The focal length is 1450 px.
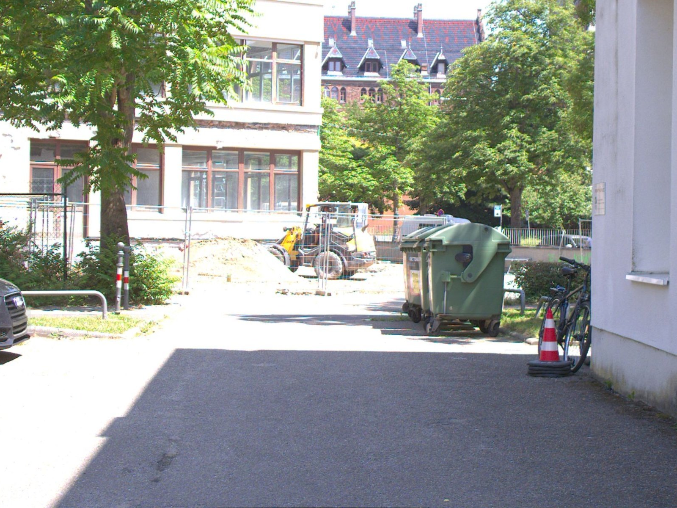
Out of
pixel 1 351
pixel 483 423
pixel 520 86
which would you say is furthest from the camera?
pixel 520 86

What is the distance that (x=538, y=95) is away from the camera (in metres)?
64.6

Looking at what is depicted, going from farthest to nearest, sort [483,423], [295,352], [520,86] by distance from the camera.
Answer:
[520,86] > [295,352] > [483,423]

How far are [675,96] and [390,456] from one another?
4.36 m

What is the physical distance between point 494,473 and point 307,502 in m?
1.38

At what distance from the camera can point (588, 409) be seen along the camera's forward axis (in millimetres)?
11465

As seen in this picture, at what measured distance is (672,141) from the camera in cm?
1179

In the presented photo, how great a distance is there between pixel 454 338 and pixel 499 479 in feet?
33.0

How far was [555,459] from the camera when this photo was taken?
8.95 meters

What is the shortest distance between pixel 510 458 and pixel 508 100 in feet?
187

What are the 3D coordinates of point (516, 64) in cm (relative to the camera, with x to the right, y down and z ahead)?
(850, -898, 6934)

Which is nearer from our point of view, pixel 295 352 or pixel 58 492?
pixel 58 492

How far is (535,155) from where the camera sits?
210 feet

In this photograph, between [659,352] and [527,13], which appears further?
[527,13]

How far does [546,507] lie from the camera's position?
7545 mm

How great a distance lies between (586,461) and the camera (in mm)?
8964

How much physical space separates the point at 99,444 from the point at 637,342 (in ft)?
15.9

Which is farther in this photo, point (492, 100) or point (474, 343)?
point (492, 100)

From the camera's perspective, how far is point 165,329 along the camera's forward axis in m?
18.9

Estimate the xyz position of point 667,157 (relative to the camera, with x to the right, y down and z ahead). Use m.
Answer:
(2.67, -0.77, 11.79)

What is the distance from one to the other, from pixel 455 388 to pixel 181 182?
137ft

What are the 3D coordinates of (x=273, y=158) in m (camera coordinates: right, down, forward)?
(-2.73, -3.96, 60.62)

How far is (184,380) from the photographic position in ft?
43.1
